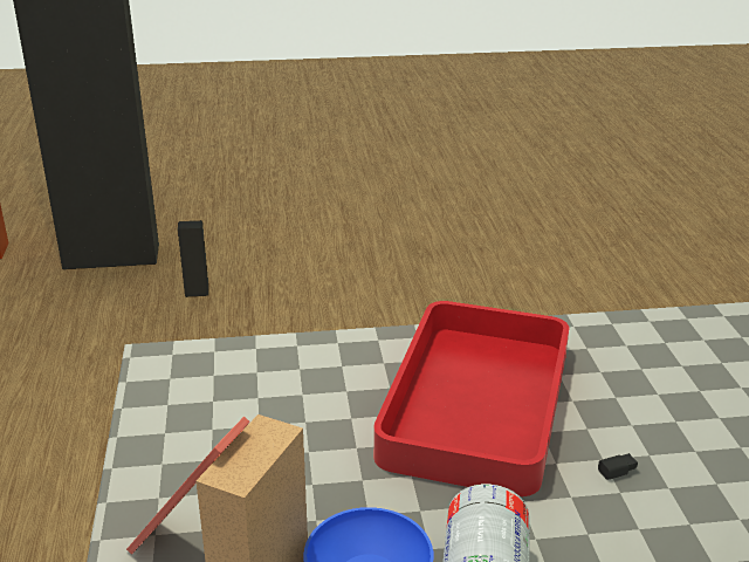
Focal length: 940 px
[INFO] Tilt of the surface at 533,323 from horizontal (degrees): 89°
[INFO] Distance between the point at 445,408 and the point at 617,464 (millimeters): 200 mm
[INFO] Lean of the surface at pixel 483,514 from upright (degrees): 82°
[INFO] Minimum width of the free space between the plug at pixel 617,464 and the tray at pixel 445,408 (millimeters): 53 mm
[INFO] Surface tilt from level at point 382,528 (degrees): 47°
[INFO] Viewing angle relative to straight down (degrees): 60°
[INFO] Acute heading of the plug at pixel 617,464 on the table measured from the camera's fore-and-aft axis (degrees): 68°
